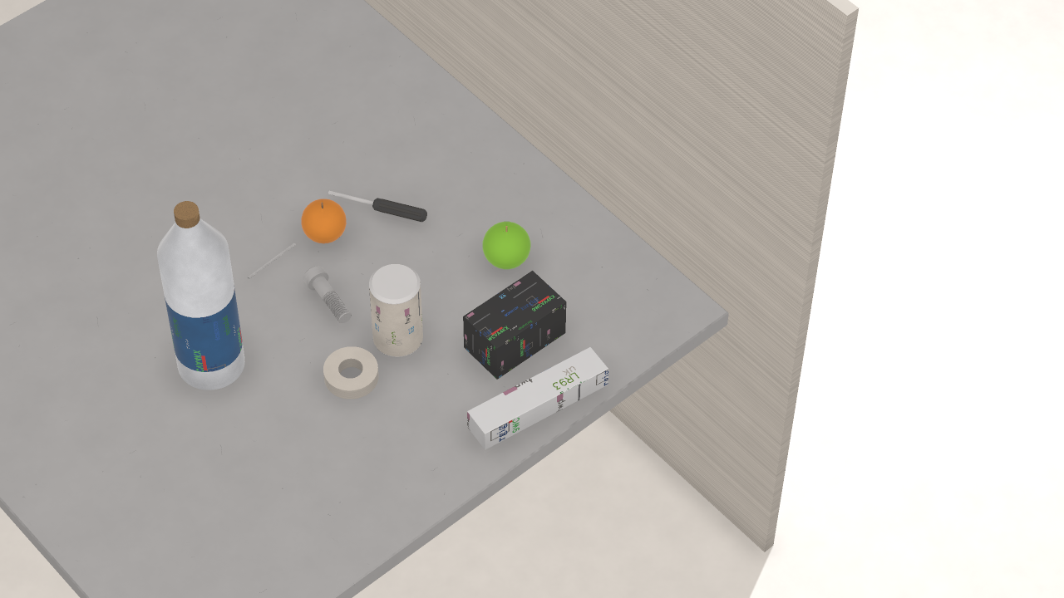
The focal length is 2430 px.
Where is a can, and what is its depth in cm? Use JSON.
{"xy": [396, 310], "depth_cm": 310.2}
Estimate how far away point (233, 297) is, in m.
3.054
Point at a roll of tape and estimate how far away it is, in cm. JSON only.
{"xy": [352, 384], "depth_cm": 313.5}
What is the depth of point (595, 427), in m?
4.022
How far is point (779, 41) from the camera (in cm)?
305.9
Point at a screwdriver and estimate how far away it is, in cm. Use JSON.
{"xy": [390, 207], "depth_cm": 332.1}
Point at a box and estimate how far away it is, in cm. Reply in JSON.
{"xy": [537, 398], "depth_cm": 310.2}
